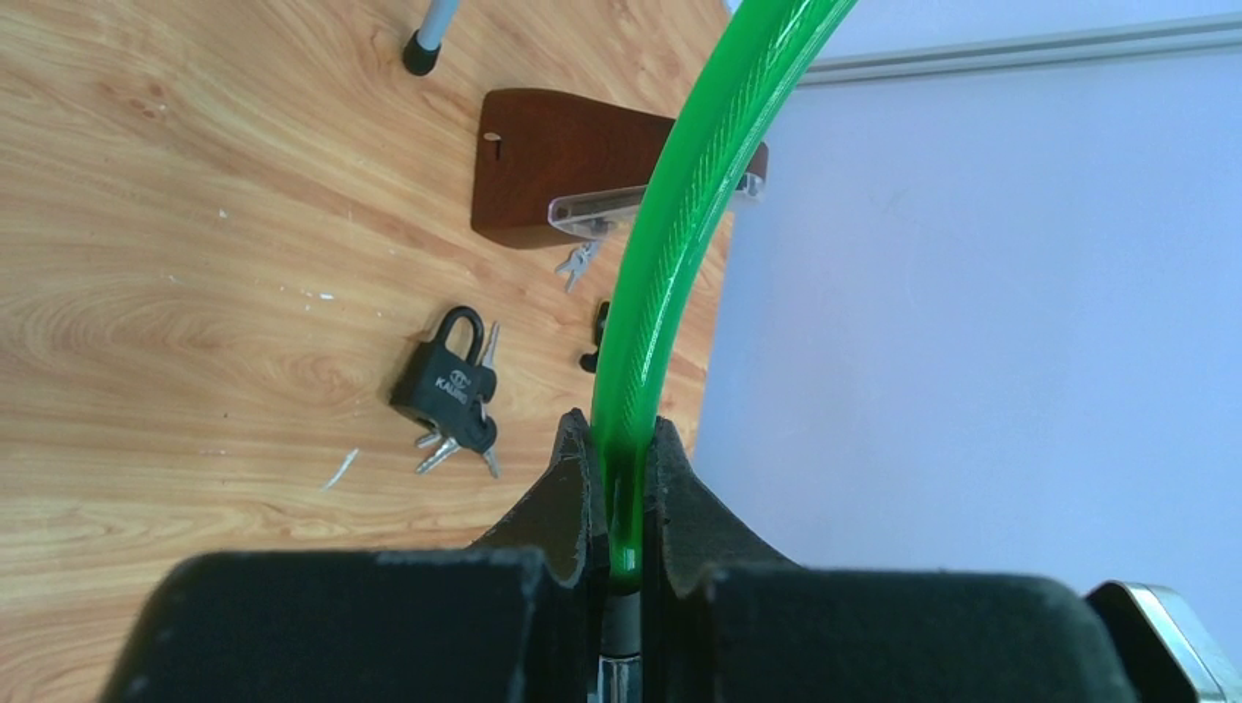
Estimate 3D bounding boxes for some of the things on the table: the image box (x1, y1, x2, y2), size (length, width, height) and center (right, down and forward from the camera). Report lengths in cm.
- black padlock: [390, 306, 497, 436]; [7.9, 7.7, 2.7]; [-11.8, 1.8, 44.5] cm

